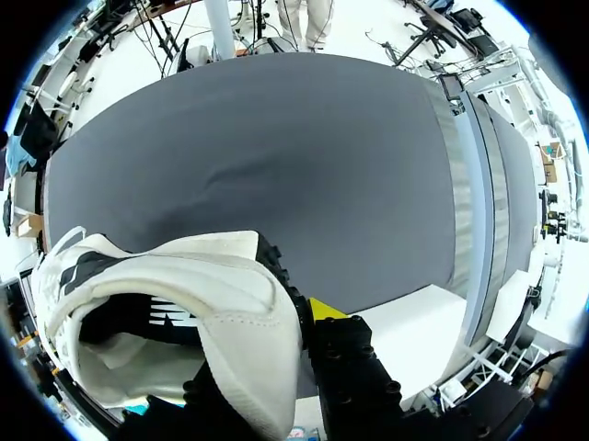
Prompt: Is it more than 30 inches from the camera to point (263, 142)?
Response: No.

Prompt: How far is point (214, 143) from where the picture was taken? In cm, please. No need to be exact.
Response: 35 centimetres.

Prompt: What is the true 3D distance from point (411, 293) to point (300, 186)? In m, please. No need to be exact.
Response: 0.40 metres.

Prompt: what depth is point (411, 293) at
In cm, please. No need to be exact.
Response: 43 centimetres.

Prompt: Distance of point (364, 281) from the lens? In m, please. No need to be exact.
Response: 0.41 metres.

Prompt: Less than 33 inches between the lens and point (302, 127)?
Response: Yes.

